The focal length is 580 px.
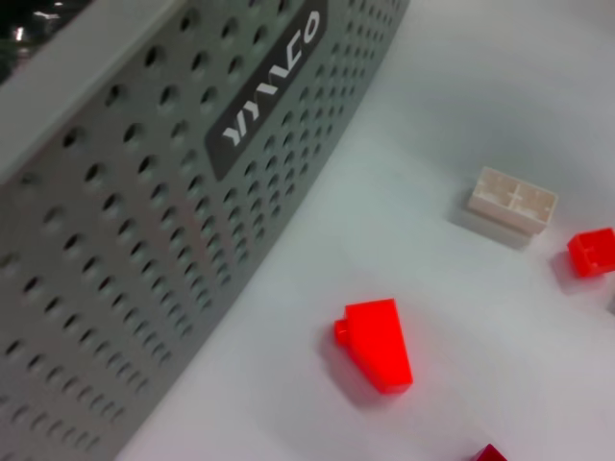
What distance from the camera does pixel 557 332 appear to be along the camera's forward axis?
22.7 centimetres

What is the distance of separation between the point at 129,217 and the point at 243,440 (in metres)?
0.117

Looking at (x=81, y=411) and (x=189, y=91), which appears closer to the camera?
(x=189, y=91)

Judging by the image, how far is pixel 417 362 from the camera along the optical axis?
22.1 centimetres

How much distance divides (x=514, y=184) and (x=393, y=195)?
0.049 m

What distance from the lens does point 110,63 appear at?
0.267 feet

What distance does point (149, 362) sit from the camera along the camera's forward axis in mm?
171

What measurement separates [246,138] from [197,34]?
0.148ft

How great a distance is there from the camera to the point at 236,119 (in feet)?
0.462

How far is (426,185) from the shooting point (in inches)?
10.06

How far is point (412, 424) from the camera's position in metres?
0.212

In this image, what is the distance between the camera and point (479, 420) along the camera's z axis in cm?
21.3

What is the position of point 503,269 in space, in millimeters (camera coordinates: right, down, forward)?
(82, 14, 239)

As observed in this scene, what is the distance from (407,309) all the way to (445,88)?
114mm

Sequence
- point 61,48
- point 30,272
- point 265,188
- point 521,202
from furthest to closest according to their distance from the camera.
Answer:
point 521,202, point 265,188, point 30,272, point 61,48

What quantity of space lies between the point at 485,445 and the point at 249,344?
0.302 feet

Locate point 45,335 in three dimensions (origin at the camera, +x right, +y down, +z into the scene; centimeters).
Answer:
(-5.0, 2.0, 11.6)

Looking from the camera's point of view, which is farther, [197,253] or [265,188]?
[265,188]

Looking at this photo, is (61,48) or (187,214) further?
(187,214)

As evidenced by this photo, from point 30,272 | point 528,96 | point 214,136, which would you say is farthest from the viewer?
point 528,96

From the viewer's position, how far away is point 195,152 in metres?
0.131

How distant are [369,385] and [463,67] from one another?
0.162 m

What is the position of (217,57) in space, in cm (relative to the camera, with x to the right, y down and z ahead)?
(-1.7, -3.6, 11.9)
